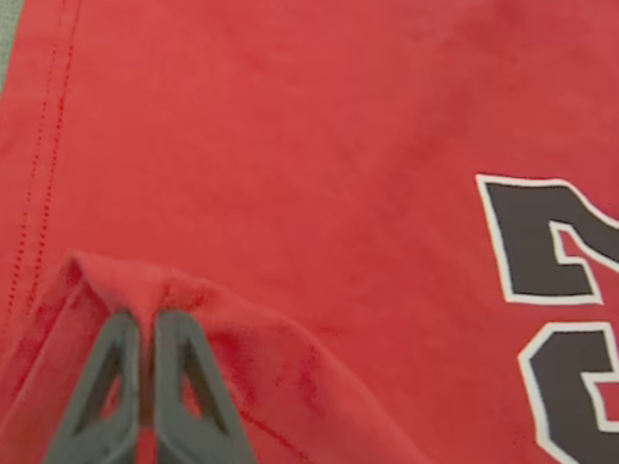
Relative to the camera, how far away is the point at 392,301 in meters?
0.179

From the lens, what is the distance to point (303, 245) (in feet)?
0.582

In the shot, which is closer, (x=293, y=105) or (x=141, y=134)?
(x=141, y=134)

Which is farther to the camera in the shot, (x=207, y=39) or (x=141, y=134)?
(x=207, y=39)

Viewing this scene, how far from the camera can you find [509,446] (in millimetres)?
172

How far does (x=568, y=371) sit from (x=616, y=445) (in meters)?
0.020

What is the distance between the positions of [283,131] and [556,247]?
0.081 meters

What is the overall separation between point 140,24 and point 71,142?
0.052 meters

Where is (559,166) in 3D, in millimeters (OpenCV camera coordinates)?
(72, -19, 227)

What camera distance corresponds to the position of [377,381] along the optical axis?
166 mm

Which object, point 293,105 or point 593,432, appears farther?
point 293,105

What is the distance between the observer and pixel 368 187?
7.62 inches

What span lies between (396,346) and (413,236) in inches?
1.31

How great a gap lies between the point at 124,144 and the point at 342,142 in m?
0.061

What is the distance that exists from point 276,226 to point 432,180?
5.1cm

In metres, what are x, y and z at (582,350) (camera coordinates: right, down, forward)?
(0.067, 0.031, 0.193)

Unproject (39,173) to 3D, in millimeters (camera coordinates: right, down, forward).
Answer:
(-68, -15, 166)

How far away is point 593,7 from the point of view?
27.9cm

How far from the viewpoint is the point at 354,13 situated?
0.234 meters

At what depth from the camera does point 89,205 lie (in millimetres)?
166

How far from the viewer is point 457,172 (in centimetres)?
21.2
